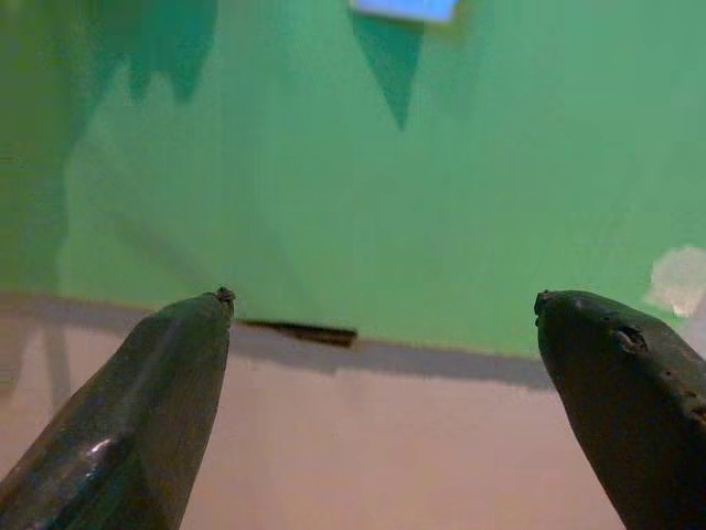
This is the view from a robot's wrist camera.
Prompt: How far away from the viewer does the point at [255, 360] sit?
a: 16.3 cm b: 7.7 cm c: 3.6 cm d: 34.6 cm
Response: d

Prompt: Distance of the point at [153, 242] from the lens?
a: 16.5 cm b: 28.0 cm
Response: b

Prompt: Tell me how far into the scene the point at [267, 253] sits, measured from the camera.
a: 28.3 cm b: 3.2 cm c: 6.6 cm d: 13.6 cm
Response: a

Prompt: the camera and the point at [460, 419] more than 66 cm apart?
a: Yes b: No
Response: b

